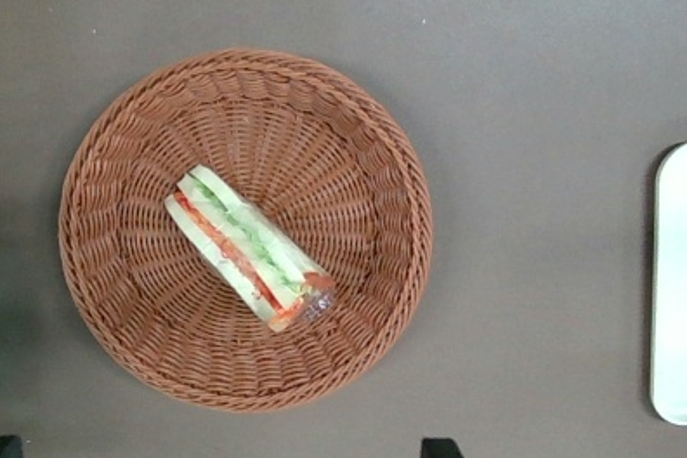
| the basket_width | 29.5 centimetres |
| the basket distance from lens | 54.9 centimetres |
